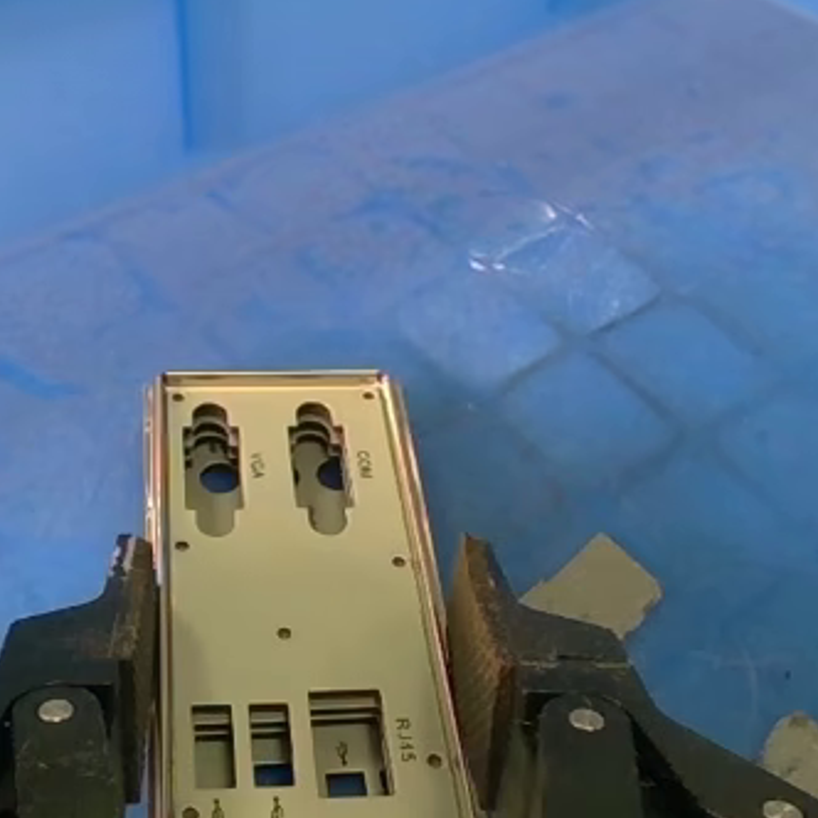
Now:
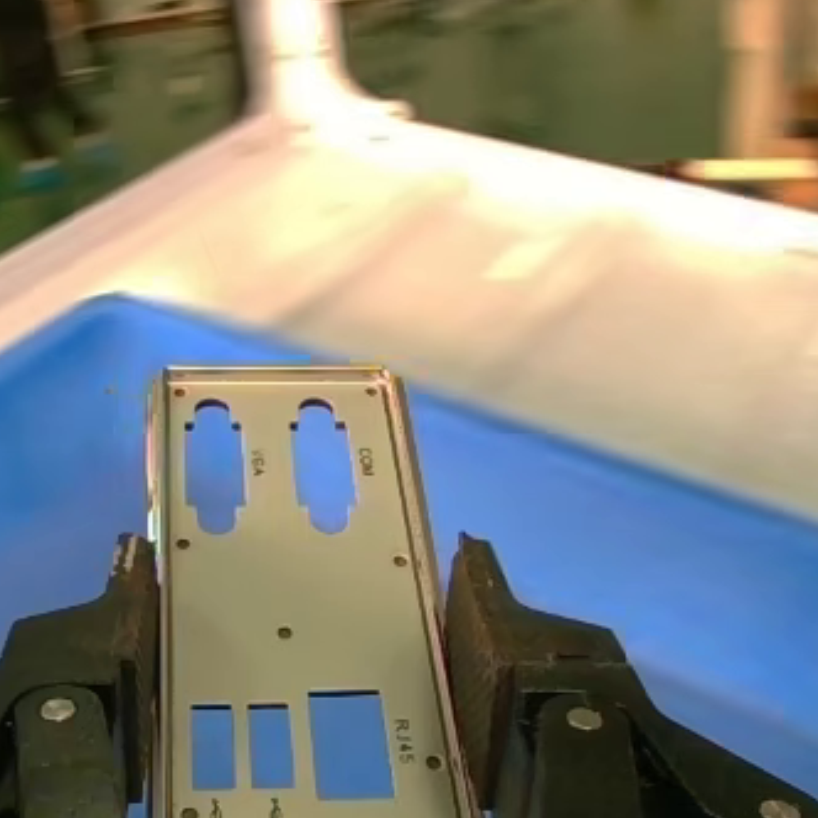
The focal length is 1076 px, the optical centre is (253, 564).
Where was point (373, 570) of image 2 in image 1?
moved
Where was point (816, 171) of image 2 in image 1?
out of view
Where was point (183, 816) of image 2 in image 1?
moved
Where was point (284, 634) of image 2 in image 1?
moved
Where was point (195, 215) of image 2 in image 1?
out of view
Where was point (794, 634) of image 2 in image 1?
out of view
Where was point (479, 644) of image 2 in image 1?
on the gripper
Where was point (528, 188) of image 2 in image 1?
out of view
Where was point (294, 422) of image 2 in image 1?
moved
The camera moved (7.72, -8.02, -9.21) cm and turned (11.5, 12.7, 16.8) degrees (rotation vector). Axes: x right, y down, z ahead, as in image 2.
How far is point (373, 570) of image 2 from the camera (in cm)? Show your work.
Match in image 1: it moved, so can't triangulate
Depth by eye ≈ 17.3 cm
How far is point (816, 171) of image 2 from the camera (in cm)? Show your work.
Match in image 1: out of view, so can't triangulate
Depth by eye ≈ 126.8 cm
